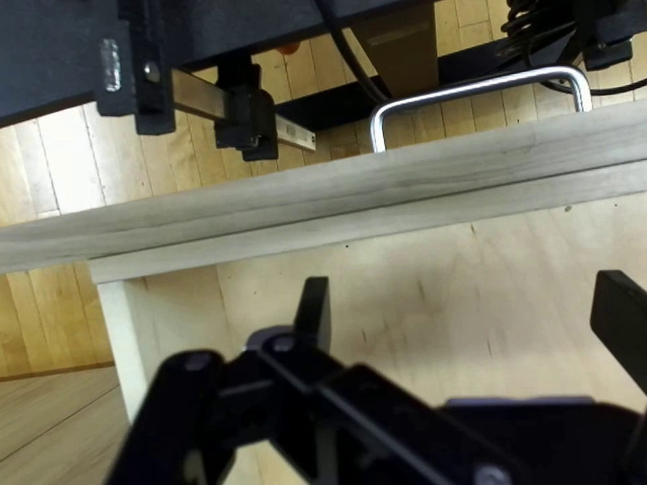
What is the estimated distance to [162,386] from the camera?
0.10 metres

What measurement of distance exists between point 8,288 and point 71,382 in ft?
1.14

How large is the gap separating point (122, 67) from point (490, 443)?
16.0cm

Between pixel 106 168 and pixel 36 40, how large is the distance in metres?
0.94

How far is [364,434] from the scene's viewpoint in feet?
0.27

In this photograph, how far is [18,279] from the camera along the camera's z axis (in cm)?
121.5

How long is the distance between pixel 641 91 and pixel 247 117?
885 mm

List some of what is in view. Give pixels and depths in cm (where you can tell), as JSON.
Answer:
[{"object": "pulled-out drawer", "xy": [405, 176]}, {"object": "black clamp", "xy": [248, 120], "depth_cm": 26.4}]

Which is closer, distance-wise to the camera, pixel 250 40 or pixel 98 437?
pixel 250 40

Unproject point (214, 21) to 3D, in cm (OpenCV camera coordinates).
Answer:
(-4.5, -9.3, 21.4)

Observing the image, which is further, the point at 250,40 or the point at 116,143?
the point at 116,143

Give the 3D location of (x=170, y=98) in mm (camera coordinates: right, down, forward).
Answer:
(-58, -55, 194)

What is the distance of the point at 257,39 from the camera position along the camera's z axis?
0.687 feet

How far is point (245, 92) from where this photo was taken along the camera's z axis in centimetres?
26.2

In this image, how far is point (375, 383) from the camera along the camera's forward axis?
0.307 feet

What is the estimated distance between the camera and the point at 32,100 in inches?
9.61

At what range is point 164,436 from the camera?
0.295 ft

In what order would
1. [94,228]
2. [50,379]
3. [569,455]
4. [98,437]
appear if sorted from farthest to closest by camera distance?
[50,379], [98,437], [94,228], [569,455]
